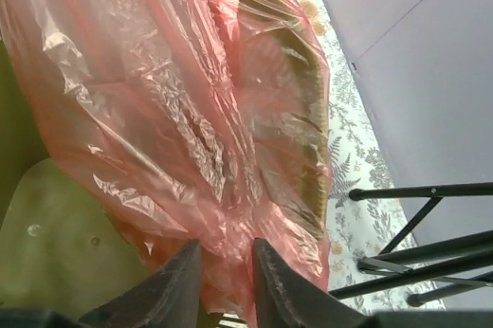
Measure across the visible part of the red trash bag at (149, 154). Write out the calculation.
Physical size ≈ 13.0 cm
Edge pixels: (50, 154), (327, 154)
Size in pixels = 327 − 50 = 277 px
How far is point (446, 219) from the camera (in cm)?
53.4
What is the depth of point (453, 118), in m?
0.496
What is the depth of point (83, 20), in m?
0.148
